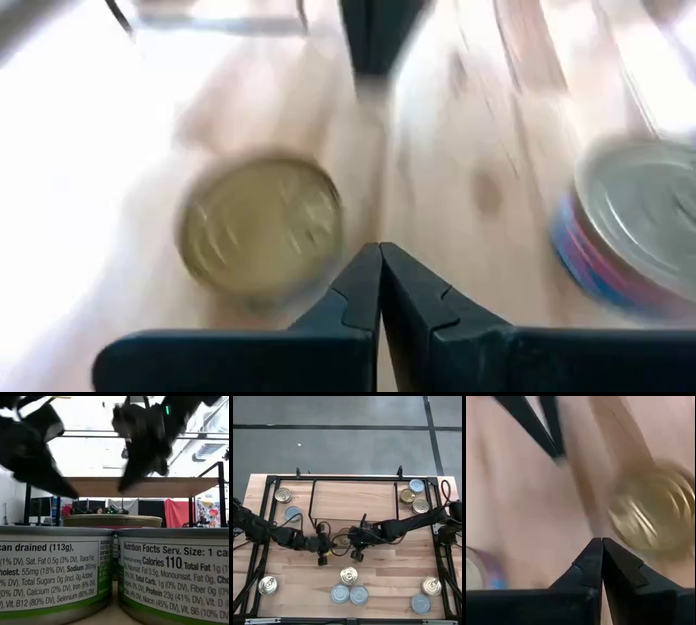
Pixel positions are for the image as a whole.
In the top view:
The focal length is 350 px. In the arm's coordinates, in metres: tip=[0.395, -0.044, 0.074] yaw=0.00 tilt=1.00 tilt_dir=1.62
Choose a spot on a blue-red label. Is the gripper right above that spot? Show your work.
Blue-red label: at (596, 258)
Where the gripper would land: (384, 339)
Error right in the image: about 0.099 m
Error up in the image: about 0.024 m
Image right, in the arm's axes = (cos(yaw), sin(yaw)) = (cos(0.00), sin(0.00)) = (1.000, 0.000)
Image up, in the arm's axes = (-sin(yaw), cos(yaw)) = (0.000, 1.000)
Move = error right * image right + error up * image up = 0.099 * (1.000, 0.000) + 0.024 * (0.000, 1.000) = (0.099, 0.024) m
New position = tip + move = (0.395, -0.044) + (0.099, 0.024) = (0.494, -0.020) m
Distance to move = sqrt(0.099^2 + 0.024^2) = 0.102 m
Lined up (within 0.02 m)? 0.102 >= 0.02, so no
